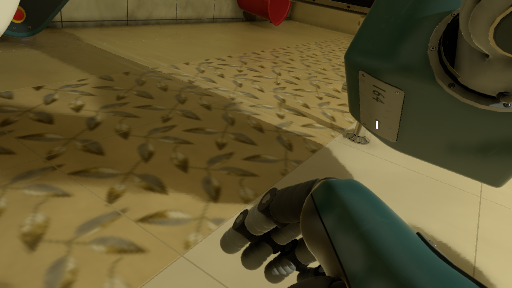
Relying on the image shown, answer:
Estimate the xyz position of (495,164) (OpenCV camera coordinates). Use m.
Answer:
(0.277, 0.024, 0.394)

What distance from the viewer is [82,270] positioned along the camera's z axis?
361 millimetres

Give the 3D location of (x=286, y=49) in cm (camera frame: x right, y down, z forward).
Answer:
(14.6, -45.3, 163.3)

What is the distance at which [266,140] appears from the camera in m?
0.710

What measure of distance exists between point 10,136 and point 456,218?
753 mm

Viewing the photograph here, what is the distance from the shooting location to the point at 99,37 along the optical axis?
1.273 metres

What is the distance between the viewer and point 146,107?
30.14 inches

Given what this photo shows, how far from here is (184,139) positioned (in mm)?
658

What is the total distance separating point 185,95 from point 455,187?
638mm

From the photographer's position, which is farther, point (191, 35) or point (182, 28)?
point (182, 28)

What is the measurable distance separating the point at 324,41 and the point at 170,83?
1358mm

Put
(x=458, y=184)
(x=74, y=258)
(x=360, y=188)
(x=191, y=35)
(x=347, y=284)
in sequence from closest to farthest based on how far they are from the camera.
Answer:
(x=347, y=284)
(x=360, y=188)
(x=74, y=258)
(x=458, y=184)
(x=191, y=35)

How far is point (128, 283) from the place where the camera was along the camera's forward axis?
0.355 metres

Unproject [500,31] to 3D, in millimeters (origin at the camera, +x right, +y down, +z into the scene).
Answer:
(167, -77, 233)

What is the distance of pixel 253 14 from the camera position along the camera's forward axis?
215.9cm

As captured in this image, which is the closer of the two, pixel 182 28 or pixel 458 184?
pixel 458 184

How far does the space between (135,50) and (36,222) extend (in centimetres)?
89.7

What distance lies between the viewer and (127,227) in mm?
426

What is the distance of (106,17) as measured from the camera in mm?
1456

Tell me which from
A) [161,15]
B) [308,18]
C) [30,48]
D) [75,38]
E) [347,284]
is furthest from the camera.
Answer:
[308,18]

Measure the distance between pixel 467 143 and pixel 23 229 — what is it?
0.521 metres

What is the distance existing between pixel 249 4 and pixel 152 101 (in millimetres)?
1488

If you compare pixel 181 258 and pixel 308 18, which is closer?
pixel 181 258
